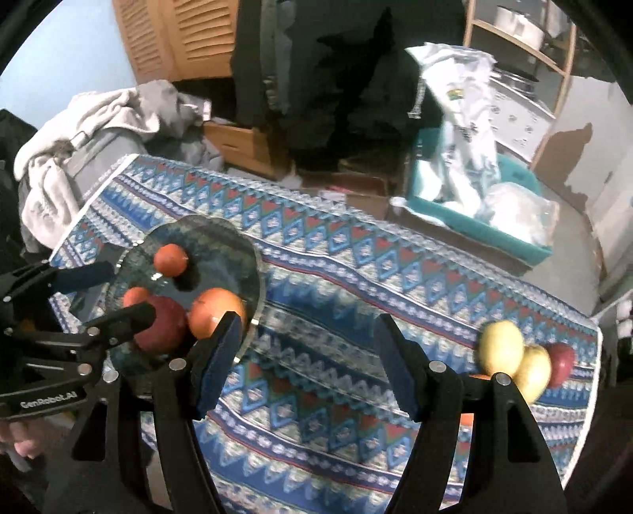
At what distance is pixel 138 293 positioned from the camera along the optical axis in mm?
249

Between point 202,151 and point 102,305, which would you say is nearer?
point 102,305

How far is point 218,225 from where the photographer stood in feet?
0.997

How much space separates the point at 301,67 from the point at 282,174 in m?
0.539

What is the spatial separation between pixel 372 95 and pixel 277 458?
2.096ft

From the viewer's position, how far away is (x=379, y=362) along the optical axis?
245mm

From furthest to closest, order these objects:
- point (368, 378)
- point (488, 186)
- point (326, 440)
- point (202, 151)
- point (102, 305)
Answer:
point (202, 151), point (488, 186), point (102, 305), point (368, 378), point (326, 440)

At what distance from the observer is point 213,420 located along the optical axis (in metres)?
0.210

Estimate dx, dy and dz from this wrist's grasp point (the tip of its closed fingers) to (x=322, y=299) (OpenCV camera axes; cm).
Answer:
(1.7, 1.2, 13.9)

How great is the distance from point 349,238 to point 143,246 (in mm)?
298

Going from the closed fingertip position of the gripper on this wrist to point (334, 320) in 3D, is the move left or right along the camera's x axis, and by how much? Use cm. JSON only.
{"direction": "right", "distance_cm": 3.0}

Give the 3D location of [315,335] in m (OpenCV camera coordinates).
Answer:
(0.010, 0.085, 0.250)

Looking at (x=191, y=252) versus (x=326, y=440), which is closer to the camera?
(x=326, y=440)

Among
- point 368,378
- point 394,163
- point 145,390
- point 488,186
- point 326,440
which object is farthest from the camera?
point 394,163

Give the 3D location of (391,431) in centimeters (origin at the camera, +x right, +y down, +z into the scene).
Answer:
(9.4, 19.5, 20.6)

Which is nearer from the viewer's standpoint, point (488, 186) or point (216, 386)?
point (216, 386)

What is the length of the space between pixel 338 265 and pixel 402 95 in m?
0.379

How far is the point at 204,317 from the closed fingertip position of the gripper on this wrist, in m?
0.146

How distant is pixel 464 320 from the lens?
0.261m

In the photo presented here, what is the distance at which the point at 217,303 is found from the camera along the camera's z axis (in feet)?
0.777

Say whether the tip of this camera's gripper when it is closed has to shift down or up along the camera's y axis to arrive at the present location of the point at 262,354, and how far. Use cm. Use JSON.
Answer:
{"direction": "down", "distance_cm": 6.8}

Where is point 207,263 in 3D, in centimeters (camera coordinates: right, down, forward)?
(-13.6, 1.0, 31.9)

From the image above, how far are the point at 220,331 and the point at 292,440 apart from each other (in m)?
0.180

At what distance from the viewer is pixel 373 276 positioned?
288mm

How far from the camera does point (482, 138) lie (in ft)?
1.275

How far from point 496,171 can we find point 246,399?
2.117ft

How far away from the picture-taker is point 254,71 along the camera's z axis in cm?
44.0
